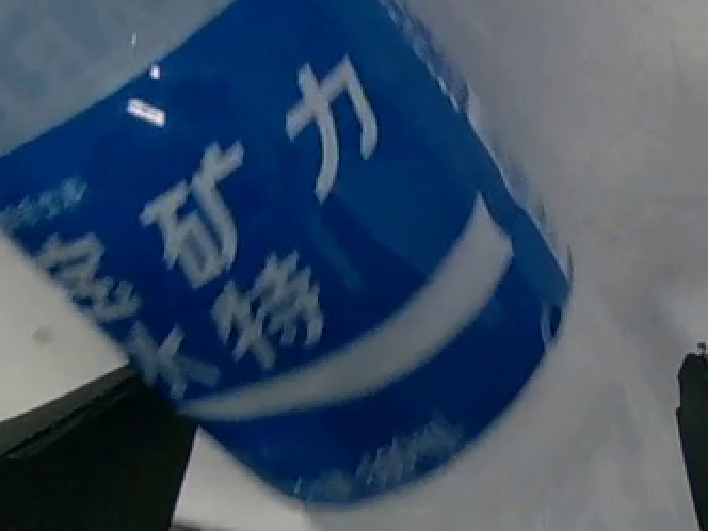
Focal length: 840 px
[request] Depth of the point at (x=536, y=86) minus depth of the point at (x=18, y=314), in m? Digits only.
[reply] -0.027
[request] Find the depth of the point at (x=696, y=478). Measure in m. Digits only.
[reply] 0.131
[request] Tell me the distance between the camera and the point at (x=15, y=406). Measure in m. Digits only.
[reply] 0.190
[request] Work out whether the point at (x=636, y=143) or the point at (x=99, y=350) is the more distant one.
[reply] point at (x=99, y=350)
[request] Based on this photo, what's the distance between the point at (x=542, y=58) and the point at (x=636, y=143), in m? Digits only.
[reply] 0.026
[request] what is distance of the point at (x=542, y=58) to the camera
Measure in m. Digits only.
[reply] 0.147
